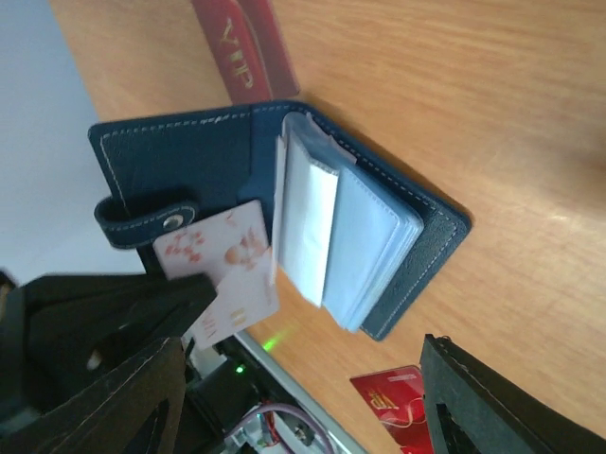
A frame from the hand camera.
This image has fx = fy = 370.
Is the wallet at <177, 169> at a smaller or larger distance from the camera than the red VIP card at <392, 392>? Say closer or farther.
closer
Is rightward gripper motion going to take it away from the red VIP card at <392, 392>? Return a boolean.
false
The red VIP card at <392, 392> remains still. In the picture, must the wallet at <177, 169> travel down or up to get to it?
down
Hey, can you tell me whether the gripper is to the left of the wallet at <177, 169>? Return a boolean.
false
